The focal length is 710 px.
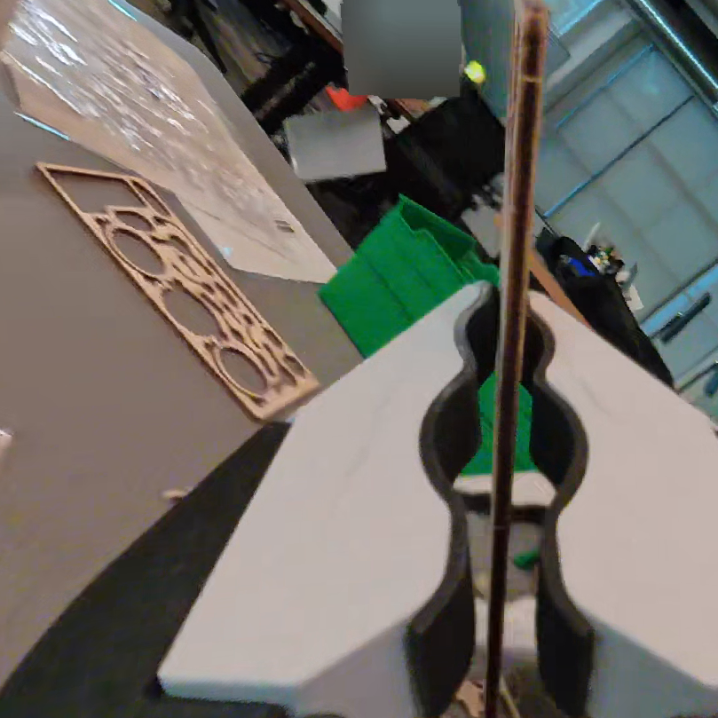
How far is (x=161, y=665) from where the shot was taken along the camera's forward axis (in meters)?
0.072

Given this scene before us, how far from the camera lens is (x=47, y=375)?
299mm

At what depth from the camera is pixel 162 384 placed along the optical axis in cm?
34.8

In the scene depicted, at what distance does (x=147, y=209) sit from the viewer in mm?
450

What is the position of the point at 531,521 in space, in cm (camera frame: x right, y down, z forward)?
(8.7, 7.9, 33.5)

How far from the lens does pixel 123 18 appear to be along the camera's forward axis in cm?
67.3

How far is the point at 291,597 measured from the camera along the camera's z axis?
75mm

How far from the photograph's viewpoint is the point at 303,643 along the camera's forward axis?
70mm

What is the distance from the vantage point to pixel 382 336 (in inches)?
21.87

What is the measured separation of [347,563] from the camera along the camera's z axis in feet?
0.255
